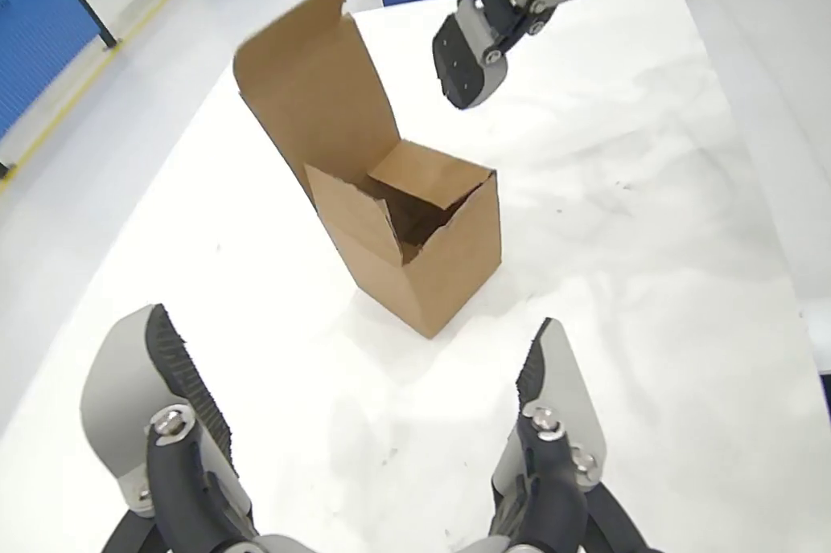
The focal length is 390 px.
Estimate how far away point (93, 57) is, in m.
2.599
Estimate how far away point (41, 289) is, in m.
1.464
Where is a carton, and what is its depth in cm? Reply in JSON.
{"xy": [409, 215], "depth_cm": 29.0}
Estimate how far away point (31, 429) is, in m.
0.321
